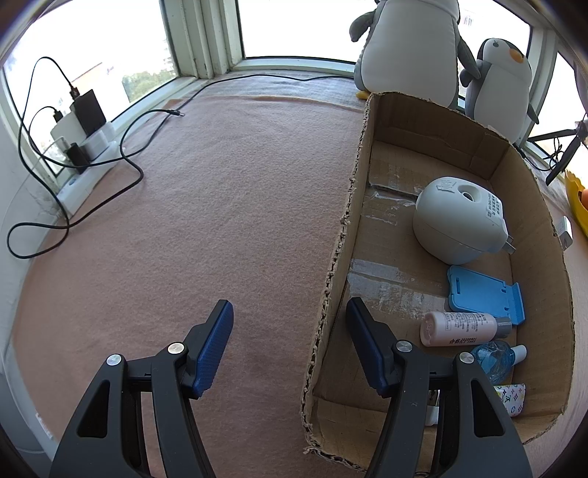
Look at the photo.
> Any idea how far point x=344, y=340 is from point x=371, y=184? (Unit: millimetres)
125 millimetres
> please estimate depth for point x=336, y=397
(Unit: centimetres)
Somewhere near 10.0 centimetres.
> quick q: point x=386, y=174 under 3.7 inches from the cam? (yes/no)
No
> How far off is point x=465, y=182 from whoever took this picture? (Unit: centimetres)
Its depth is about 11.5 centimetres.
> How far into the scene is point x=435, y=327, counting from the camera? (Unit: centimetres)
It's about 9.6 centimetres away.
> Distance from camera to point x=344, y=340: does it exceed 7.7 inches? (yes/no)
No
